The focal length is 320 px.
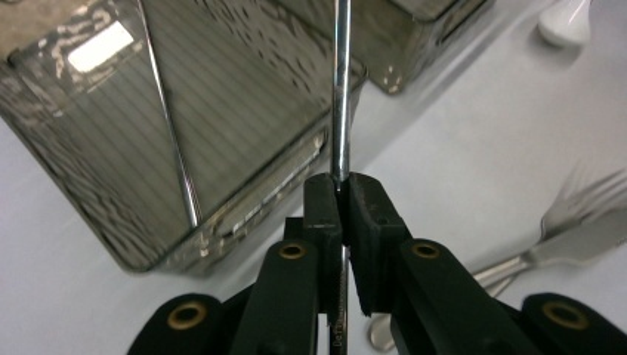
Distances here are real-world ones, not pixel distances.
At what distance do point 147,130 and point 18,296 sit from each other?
133 mm

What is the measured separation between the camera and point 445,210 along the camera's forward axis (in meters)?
0.224

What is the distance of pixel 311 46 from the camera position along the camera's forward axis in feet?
0.646

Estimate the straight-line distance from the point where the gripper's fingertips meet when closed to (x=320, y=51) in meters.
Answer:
0.117

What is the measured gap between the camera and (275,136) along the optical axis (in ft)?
0.791

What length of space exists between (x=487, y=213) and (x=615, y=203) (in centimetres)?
9.4

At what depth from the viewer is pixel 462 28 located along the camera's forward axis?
0.256 meters

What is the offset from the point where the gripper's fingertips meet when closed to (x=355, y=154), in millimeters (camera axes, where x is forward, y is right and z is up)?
(126, 22, 25)

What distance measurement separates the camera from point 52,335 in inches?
7.70

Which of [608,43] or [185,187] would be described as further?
[608,43]

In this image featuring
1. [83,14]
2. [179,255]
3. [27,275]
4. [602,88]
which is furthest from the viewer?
[83,14]

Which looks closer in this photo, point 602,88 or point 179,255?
point 179,255

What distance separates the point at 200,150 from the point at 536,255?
0.793ft

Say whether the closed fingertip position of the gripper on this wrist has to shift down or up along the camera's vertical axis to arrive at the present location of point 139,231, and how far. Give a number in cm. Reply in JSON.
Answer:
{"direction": "down", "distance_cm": 2.5}

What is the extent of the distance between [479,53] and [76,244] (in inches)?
13.45

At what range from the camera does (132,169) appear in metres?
0.232

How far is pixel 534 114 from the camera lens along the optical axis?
9.88 inches

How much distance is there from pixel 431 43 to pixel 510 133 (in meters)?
0.097

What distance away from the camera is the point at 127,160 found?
0.769 ft

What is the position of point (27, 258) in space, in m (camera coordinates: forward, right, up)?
(0.212, -0.190, -0.053)

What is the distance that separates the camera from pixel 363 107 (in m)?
0.252

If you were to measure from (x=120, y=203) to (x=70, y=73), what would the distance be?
0.428ft

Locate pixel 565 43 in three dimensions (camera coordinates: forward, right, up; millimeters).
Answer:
(270, 214, 114)

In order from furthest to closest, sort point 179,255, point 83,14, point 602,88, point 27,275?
point 83,14 → point 602,88 → point 27,275 → point 179,255

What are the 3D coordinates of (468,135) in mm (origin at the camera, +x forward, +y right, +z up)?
(244, 118, 33)

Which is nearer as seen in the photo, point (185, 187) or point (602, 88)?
point (185, 187)

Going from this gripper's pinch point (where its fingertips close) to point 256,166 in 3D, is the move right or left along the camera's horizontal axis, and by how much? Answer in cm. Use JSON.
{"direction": "left", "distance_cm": 5.1}
